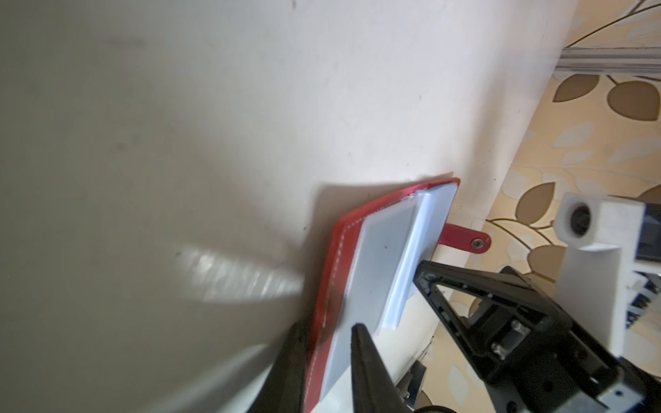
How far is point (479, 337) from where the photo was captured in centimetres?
18.4

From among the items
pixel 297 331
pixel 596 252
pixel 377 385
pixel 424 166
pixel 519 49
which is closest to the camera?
pixel 377 385

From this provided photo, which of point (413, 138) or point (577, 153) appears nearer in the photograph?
point (413, 138)

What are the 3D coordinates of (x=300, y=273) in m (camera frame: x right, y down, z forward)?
(-0.011, 0.023, 0.085)

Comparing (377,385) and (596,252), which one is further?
(596,252)

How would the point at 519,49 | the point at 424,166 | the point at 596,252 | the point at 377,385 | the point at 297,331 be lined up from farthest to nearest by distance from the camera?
the point at 519,49
the point at 596,252
the point at 424,166
the point at 297,331
the point at 377,385

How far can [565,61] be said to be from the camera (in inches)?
21.85

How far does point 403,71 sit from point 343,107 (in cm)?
3.2

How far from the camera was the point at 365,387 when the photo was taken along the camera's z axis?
0.066 m

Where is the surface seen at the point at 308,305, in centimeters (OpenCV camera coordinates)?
(-0.9, 3.9, 9.7)

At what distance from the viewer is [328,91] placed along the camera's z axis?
61 millimetres

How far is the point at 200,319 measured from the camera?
0.061 meters

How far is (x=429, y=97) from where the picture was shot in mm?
102

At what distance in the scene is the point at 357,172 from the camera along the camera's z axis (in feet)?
0.283

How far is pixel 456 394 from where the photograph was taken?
57.3cm

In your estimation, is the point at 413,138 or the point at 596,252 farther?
the point at 596,252

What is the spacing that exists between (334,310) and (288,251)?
37mm

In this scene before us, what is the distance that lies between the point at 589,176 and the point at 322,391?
72.8 centimetres

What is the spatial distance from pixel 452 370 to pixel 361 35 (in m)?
0.739

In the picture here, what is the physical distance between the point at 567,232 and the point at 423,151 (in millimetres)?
148

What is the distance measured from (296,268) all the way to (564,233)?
8.37 inches

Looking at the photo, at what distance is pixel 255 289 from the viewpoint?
0.071 m

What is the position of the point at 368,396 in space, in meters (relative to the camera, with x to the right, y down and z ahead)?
(0.010, 0.047, 0.062)
